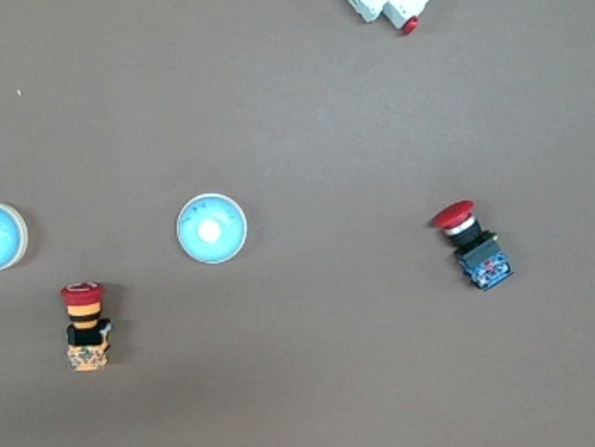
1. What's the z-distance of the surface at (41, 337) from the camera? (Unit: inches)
24.0in or so.
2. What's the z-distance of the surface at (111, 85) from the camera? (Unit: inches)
23.6in or so.
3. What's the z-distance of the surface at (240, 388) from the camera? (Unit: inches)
24.4in or so.
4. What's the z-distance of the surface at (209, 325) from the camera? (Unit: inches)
24.3in or so.
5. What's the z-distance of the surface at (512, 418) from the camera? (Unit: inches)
24.9in or so.
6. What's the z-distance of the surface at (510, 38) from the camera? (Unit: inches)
24.0in or so.
